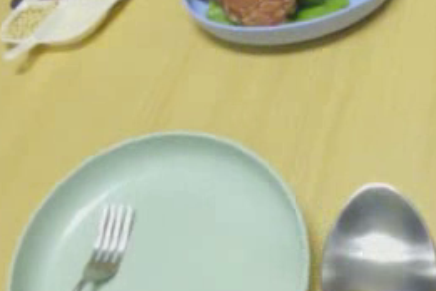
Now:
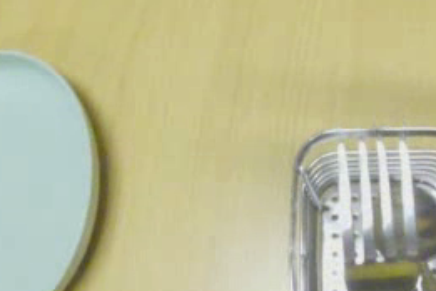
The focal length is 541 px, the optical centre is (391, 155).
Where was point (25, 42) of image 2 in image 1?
[204, 129]
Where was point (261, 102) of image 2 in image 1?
out of view
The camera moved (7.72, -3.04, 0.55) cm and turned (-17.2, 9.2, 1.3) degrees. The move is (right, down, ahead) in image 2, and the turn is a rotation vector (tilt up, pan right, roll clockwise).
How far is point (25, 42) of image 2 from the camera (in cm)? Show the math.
Match in image 1: (204, 129)
Lens distortion: too large to triangulate
Estimated depth ≈ 33.2 cm
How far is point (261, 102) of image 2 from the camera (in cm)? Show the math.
Match in image 1: out of view, so can't triangulate
Estimated depth ≈ 32.7 cm
